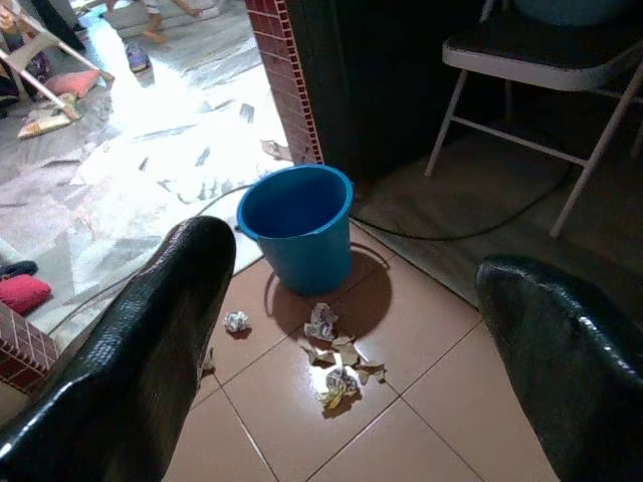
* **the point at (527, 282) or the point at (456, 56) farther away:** point at (456, 56)
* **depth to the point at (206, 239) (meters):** 0.089
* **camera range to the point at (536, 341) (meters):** 0.078
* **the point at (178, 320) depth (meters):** 0.070
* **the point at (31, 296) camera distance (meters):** 1.234
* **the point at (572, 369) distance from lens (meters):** 0.068
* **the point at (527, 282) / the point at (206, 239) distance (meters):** 0.067
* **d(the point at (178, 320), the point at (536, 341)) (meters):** 0.066
